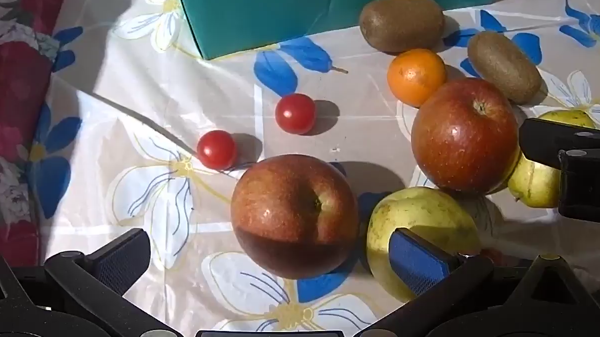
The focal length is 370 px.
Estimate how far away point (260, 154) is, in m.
0.245
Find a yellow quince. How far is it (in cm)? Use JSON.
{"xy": [427, 212], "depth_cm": 16.8}
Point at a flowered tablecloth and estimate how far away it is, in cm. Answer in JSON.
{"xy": [148, 91], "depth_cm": 28.2}
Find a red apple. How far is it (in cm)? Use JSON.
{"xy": [295, 216], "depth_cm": 16.8}
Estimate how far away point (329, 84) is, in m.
0.268
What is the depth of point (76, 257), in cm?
9.2
